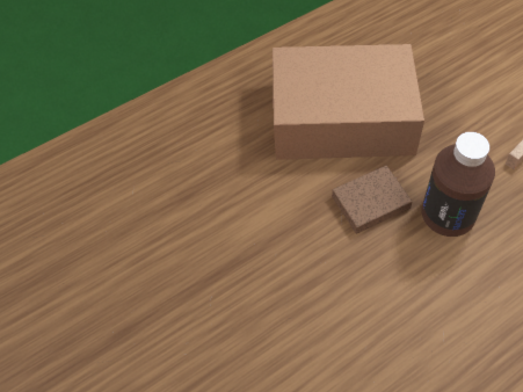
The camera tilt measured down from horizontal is 58°.
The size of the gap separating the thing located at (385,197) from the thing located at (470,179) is 1.2 cm.
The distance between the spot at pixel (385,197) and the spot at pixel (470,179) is 11.1 cm.
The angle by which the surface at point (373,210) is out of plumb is 89°.
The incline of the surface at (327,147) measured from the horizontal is 90°.
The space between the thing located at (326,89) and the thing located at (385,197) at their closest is 2.2 cm.
